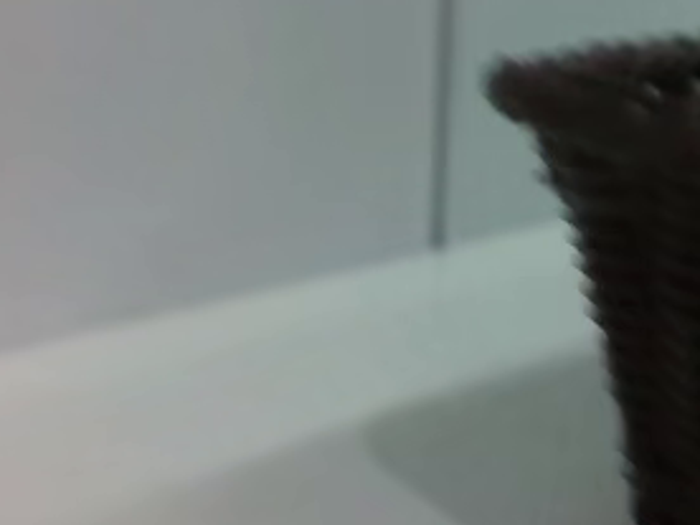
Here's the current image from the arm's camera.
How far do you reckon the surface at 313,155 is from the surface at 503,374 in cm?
I get 10.3 cm.

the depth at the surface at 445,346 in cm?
51.9 cm from the camera.

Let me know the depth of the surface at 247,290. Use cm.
Looks like 54.4 cm.

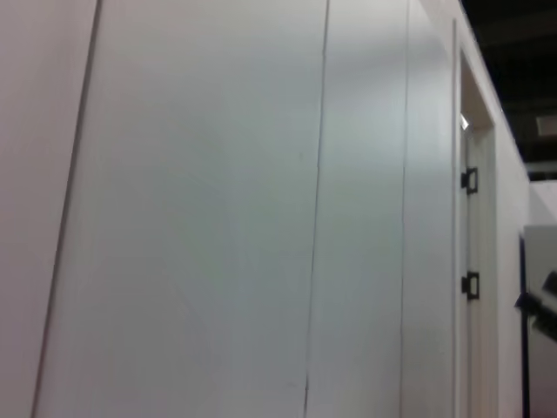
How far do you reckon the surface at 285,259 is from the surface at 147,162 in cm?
I get 18.7 cm.

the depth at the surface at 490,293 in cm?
128.8 cm from the camera.

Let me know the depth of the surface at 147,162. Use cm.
Looks like 35.2 cm.

